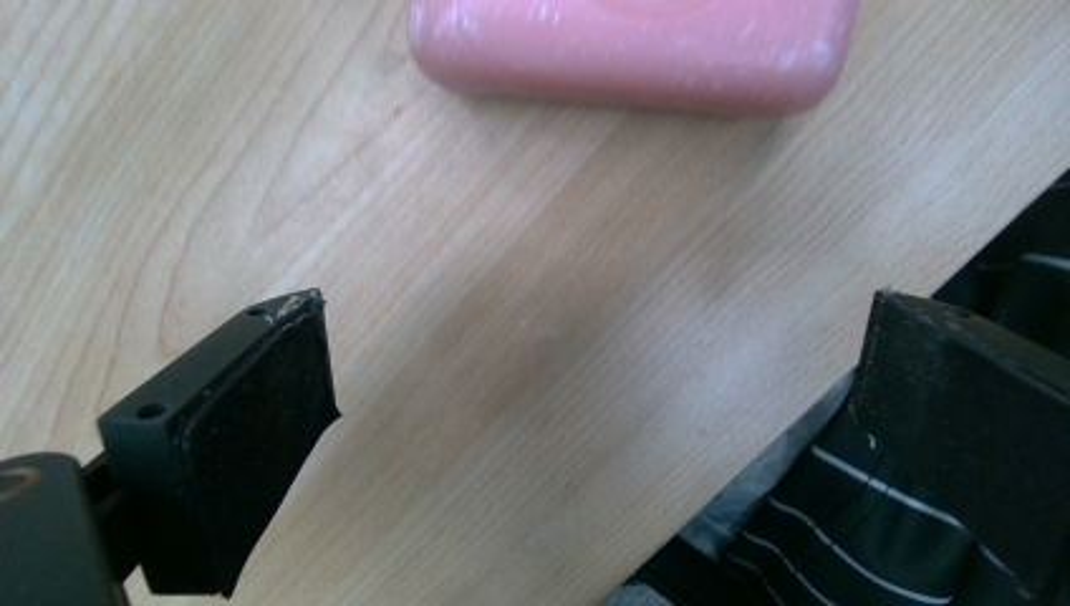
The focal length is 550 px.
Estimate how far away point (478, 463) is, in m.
0.138
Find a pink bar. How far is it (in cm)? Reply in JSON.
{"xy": [632, 49], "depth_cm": 9.1}
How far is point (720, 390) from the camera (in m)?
0.132
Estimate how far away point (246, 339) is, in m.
0.074
